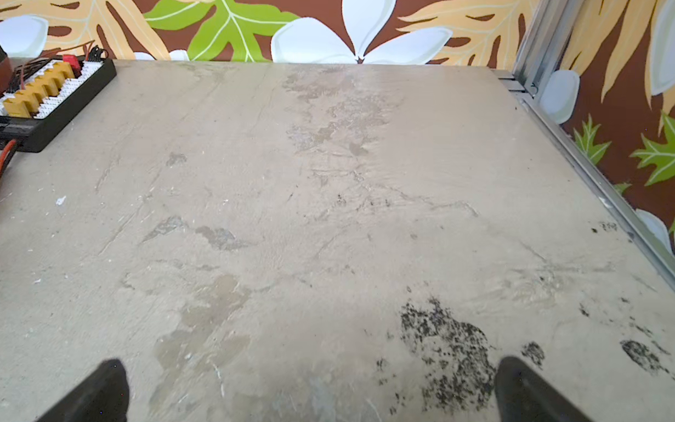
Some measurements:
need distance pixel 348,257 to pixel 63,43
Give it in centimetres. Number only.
45.8

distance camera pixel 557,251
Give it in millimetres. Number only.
270

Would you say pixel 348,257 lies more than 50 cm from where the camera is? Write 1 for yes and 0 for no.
0

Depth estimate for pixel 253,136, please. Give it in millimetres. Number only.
328

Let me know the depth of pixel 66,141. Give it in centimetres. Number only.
30.0

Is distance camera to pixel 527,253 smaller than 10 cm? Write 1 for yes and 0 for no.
0

